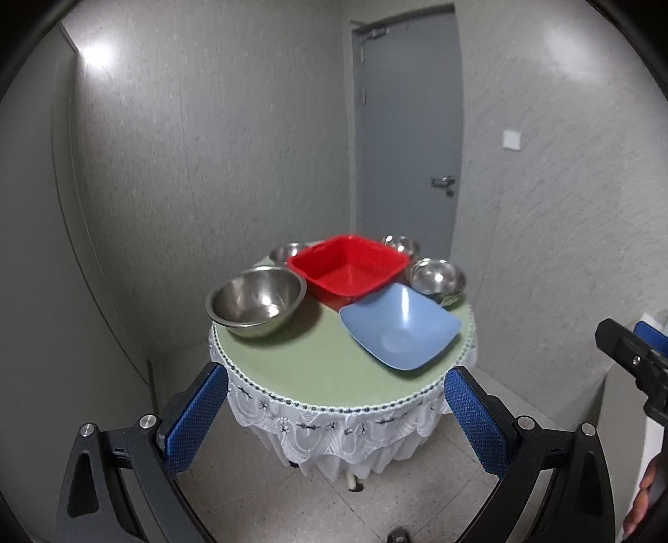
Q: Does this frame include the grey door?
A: Yes
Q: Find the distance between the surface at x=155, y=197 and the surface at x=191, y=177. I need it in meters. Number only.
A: 0.26
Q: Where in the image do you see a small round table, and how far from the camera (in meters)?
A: x=317, y=368, 0.65 m
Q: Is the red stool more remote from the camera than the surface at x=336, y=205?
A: Not in the image
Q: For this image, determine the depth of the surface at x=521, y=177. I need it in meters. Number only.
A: 0.93
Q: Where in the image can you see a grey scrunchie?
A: Not found
